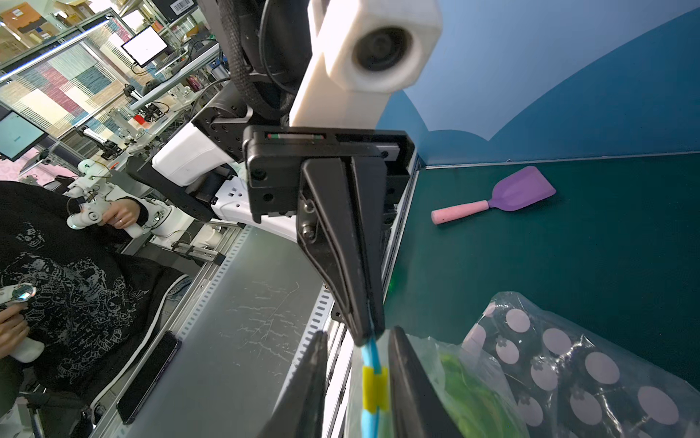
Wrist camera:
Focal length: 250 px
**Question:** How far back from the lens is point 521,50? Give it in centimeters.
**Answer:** 40.1 centimeters or so.

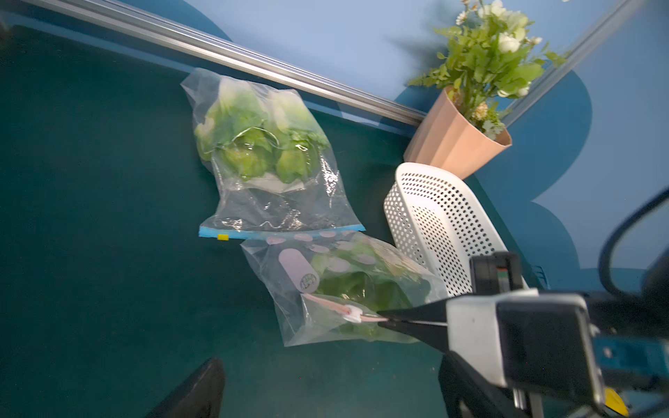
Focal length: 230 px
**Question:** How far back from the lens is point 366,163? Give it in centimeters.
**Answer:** 56.4 centimeters or so.

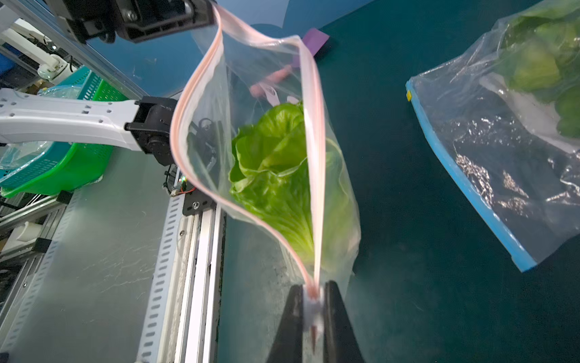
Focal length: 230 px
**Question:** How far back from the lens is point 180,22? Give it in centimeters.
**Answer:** 17.2 centimeters or so.

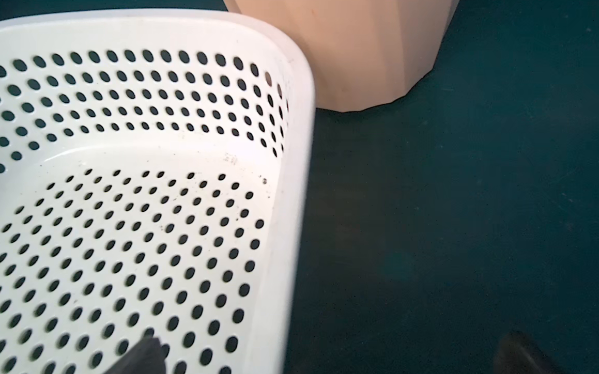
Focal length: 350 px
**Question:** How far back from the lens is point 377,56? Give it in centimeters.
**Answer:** 20.0 centimeters or so.

